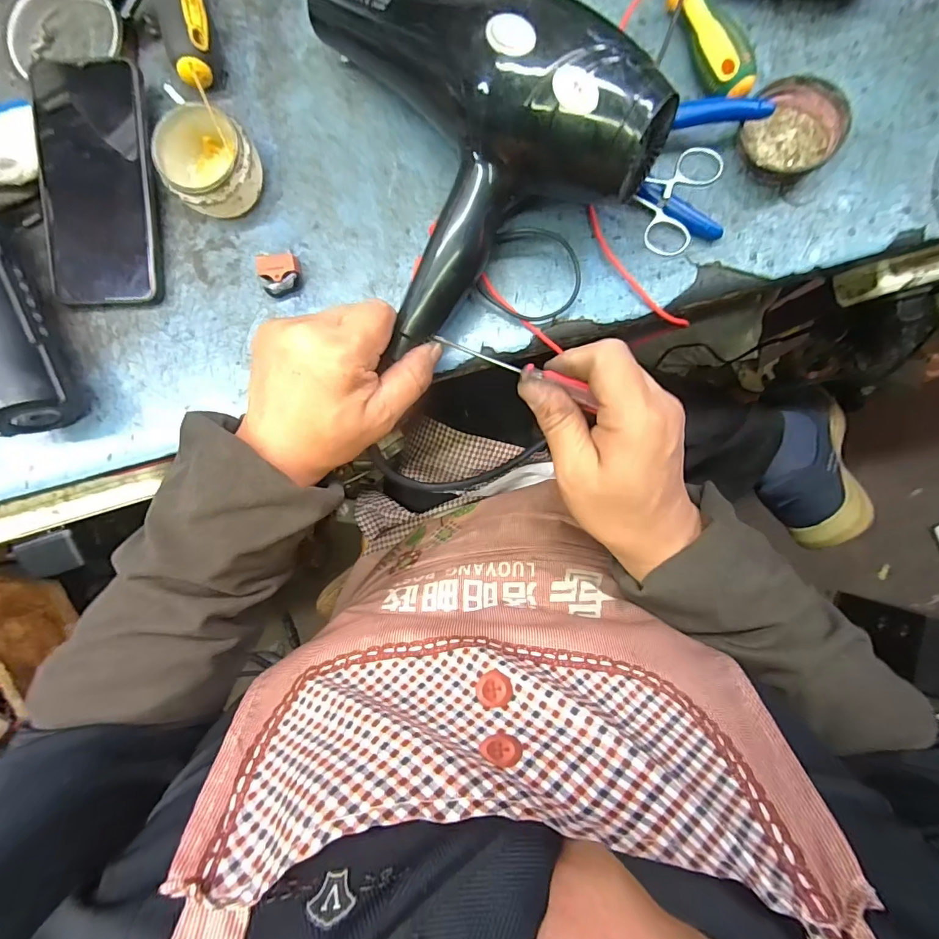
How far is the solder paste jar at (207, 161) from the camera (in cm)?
31.2
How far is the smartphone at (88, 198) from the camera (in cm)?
31.9
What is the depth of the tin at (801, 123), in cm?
29.7
